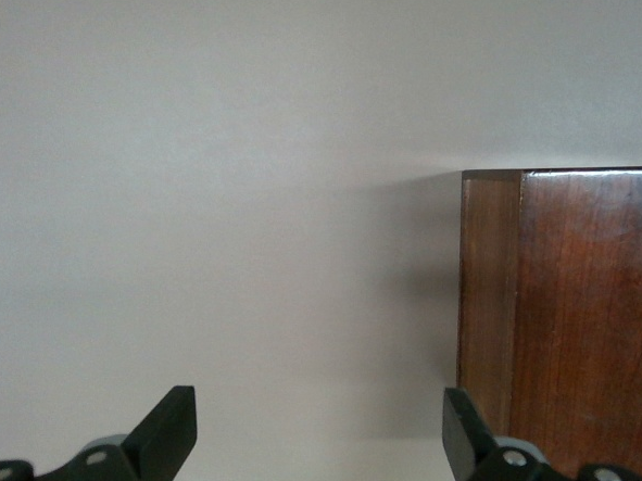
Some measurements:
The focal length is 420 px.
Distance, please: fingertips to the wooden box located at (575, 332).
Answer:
323 millimetres, roughly.
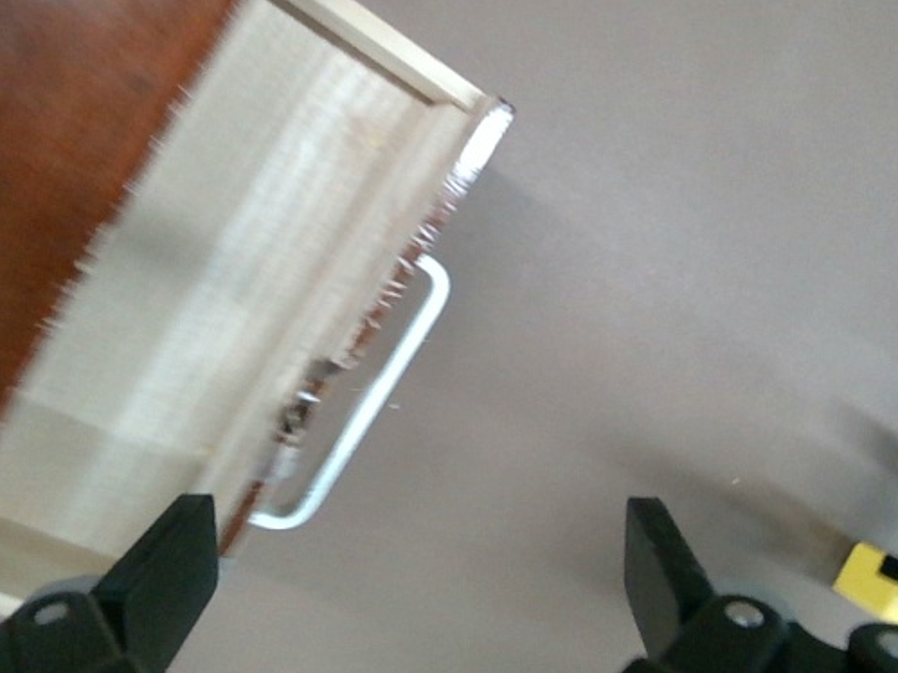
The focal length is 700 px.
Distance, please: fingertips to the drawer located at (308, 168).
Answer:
240 millimetres, roughly.
